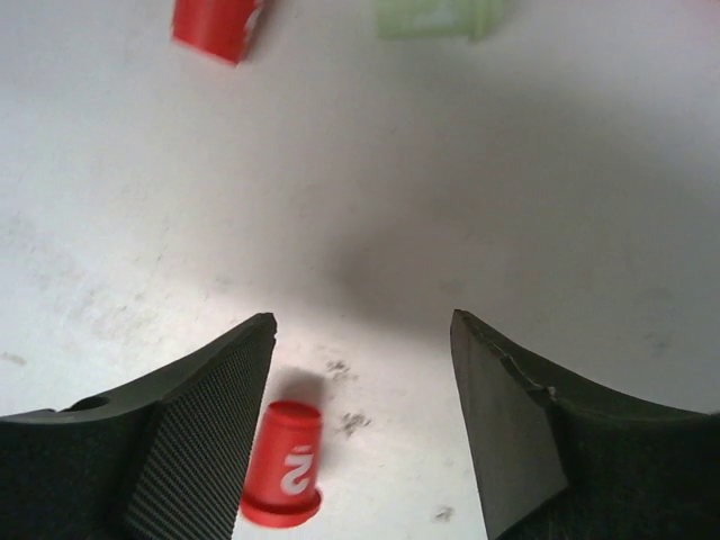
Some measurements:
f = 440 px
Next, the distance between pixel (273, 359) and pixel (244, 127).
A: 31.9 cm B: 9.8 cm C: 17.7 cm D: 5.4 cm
B: 9.8 cm
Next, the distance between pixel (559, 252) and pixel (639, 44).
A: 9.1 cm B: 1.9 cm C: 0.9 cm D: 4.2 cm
A: 9.1 cm
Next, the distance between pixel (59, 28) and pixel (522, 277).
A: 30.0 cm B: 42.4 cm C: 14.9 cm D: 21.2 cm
D: 21.2 cm
